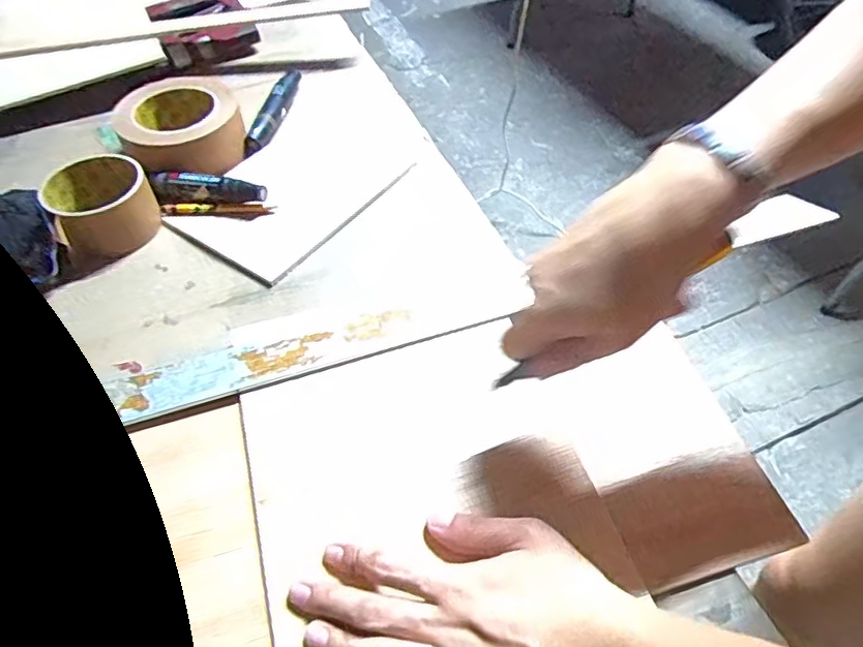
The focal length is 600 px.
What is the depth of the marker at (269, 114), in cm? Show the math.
Opposite edges: (297, 70), (247, 158)
Real span across the view ≈ 10.7 cm
Span in the image = √((297 − 247)² + (158 − 70)²) = 101 px
Depth = focal length × real span ÷ span in the image = 600 × 10.7 ÷ 101 = 63.6 cm
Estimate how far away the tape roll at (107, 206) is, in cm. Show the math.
Opposite edges: (55, 229), (150, 185)
Real span across the view ≈ 9.1 cm
Span in the image = √((150 − 55)² + (229 − 185)²) = 105 px
Depth = focal length × real span ÷ span in the image = 600 × 9.1 ÷ 105 = 52.0 cm
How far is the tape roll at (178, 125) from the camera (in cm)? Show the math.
Opposite edges: (110, 125), (244, 125)
Real span across the view ≈ 13.1 cm
Span in the image = 244 − 110 = 134 px
Depth = focal length × real span ÷ span in the image = 600 × 13.1 ÷ 134 = 58.7 cm
